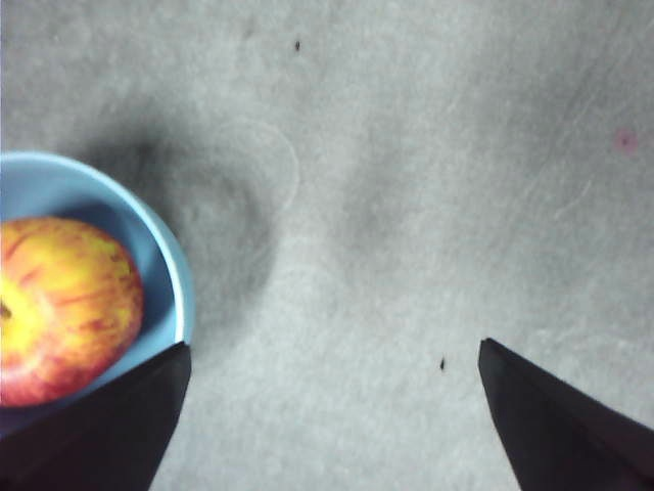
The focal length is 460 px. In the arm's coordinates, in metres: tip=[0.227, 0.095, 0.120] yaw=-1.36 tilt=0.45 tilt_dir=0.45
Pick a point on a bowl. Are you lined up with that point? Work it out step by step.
Bowl: at (42, 184)
Where the gripper would land: (358, 320)
Offset right in the picture ≈ -0.134 m
Offset up in the picture ≈ 0.058 m
Picture right, in the arm's axes = (cos(yaw), sin(yaw)) = (cos(-1.36), sin(-1.36)) = (0.209, -0.978)
Picture up, in the arm's axes = (-sin(yaw), cos(yaw)) = (0.978, 0.209)
Move = offset right * picture right + offset up * picture up = -0.134 * (0.209, -0.978) + 0.058 * (0.978, 0.209) = (0.029, 0.143) m
New position = tip + move = (0.227, 0.095) + (0.029, 0.143) = (0.256, 0.238) m
Distance to move = sqrt(0.029^2 + 0.143^2) = 0.146 m
Lined up (within 0.02 m)? 0.146 >= 0.02, so no
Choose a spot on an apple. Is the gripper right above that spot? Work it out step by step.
Apple: at (72, 286)
Where the gripper would land: (358, 320)
Offset right in the picture ≈ -0.099 m
Offset up in the picture ≈ 0.015 m
Picture right, in the arm's axes = (cos(yaw), sin(yaw)) = (cos(-1.36), sin(-1.36)) = (0.209, -0.978)
Picture up, in the arm's axes = (-sin(yaw), cos(yaw)) = (0.978, 0.209)
Move = offset right * picture right + offset up * picture up = -0.099 * (0.209, -0.978) + 0.015 * (0.978, 0.209) = (-0.006, 0.100) m
New position = tip + move = (0.227, 0.095) + (-0.006, 0.100) = (0.221, 0.195) m
Distance to move = sqrt((-0.006)^2 + 0.100^2) = 0.100 m
Lined up (within 0.02 m)? 0.100 >= 0.02, so no
